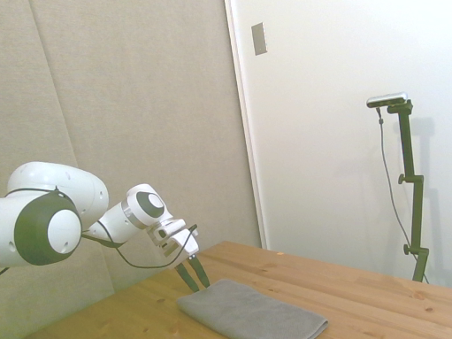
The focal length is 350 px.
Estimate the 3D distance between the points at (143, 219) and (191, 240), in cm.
13.6
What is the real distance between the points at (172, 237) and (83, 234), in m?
0.218
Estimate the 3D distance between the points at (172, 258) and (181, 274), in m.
0.060
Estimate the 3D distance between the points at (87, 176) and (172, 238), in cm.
31.5
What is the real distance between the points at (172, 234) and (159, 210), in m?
0.074
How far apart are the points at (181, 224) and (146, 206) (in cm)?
11.2
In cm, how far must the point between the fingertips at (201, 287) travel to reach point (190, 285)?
4.5
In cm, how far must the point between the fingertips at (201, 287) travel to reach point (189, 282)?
4.9
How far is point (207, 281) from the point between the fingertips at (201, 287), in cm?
4.9
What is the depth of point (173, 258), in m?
1.026
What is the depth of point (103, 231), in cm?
88.5
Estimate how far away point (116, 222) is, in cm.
89.9
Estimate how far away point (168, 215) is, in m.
1.015
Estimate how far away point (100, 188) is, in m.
0.710
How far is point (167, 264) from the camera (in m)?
1.079
